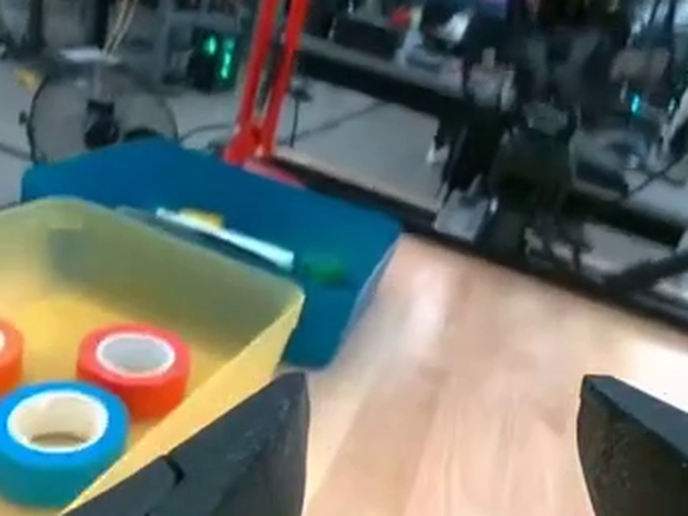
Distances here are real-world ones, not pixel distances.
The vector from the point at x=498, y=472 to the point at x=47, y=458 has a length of 10.1 in.
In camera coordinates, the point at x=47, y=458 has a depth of 11.2 in.
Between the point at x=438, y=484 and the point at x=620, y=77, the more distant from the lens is the point at x=620, y=77.
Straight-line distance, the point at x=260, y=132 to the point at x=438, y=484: 17.0 in.
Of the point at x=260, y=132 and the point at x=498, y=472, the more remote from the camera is the point at x=260, y=132.
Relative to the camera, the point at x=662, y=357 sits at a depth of 24.9 in.
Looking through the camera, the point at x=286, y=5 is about 25.7 in away.
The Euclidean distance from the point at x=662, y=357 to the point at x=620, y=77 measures 10.9 in.
